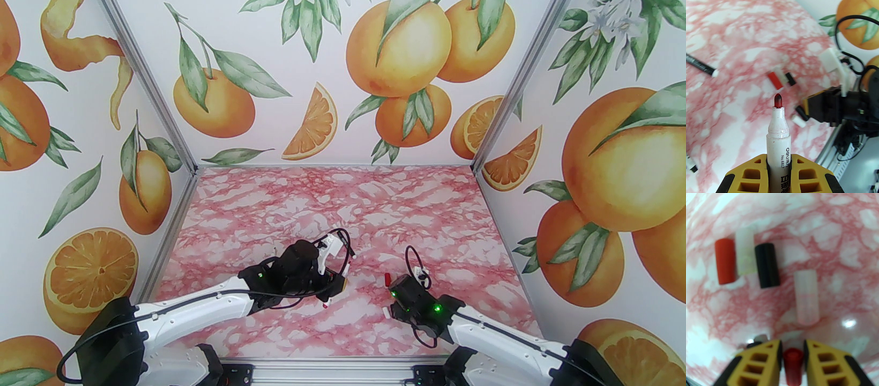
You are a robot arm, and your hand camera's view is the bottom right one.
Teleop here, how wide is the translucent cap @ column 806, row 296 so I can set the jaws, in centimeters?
Approximately 1.6 cm.
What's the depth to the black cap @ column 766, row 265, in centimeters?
Estimated at 8.3 cm.
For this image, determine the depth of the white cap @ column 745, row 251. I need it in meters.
0.089 m or so.
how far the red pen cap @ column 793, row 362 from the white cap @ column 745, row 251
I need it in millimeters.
They're about 93 mm apart.
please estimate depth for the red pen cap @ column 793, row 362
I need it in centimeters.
8.3 cm or so.
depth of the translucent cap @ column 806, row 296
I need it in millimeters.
Somewhere near 83 mm.
